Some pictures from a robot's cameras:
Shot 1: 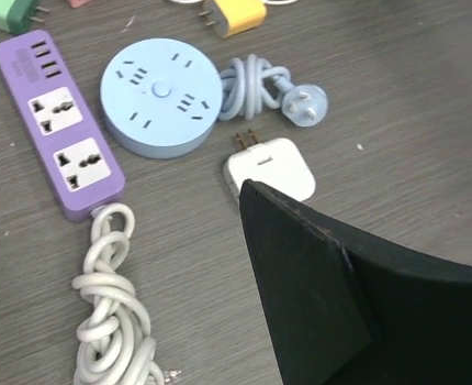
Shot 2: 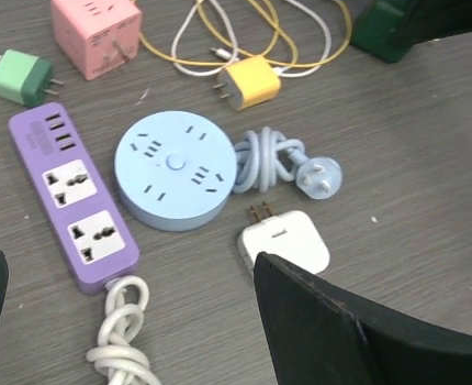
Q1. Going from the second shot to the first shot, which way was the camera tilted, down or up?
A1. down

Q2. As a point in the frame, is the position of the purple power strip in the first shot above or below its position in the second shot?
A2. above

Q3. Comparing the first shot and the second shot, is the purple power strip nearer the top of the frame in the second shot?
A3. no

